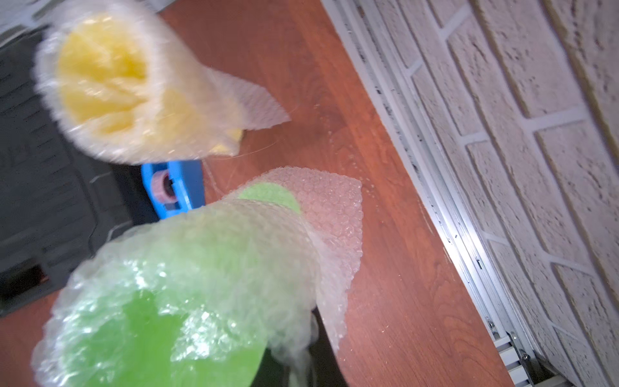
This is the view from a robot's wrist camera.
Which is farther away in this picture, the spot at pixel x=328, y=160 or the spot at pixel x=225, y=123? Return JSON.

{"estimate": "spot at pixel x=328, y=160"}

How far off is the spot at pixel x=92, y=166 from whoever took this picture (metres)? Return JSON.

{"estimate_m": 0.253}

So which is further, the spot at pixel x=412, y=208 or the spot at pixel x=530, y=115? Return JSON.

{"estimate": "spot at pixel x=412, y=208"}

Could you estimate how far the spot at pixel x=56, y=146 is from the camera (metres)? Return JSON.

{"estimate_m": 0.253}

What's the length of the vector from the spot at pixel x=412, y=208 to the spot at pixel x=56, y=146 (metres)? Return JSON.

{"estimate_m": 0.460}

